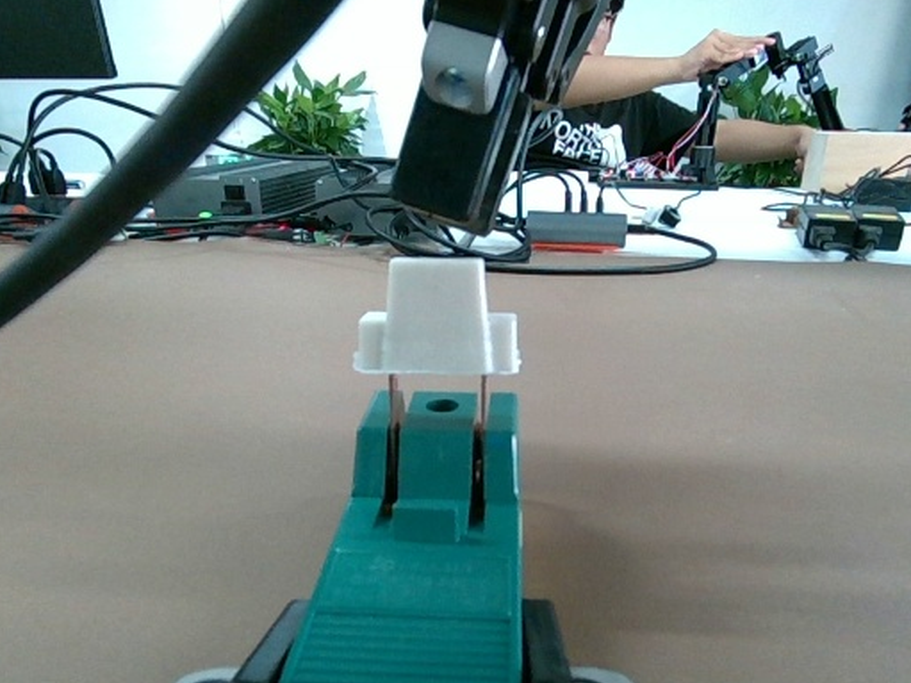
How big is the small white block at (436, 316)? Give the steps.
True size ~ 3.8 cm
Endpoints: (364, 316), (514, 316)
Size in pixels = 514 - 364 = 150 px
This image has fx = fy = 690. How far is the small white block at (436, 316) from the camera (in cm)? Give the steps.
Distance = focal length * true size / size in pixels = 690 * 3.8 / 150 = 17.5 cm
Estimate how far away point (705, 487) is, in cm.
24.4
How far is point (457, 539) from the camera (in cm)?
15.7
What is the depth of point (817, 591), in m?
0.19
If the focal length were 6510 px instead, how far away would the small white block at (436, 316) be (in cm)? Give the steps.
Distance = focal length * true size / size in pixels = 6510 * 3.8 / 150 = 164.9 cm
